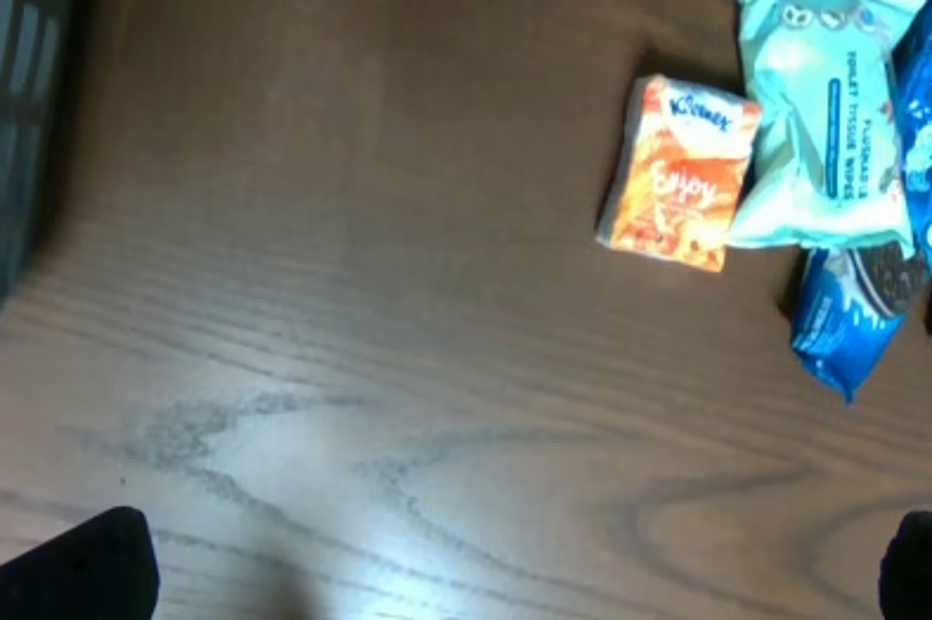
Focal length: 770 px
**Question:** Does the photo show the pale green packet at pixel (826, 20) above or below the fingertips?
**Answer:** above

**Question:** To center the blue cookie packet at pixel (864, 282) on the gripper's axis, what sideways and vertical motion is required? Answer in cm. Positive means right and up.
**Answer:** 15.2, -7.5

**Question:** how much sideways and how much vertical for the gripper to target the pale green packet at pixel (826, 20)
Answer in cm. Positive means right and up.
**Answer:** 12.7, 3.1

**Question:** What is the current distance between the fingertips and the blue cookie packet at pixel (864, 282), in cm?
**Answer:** 28.6

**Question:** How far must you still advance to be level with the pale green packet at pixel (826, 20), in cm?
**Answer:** 25.7

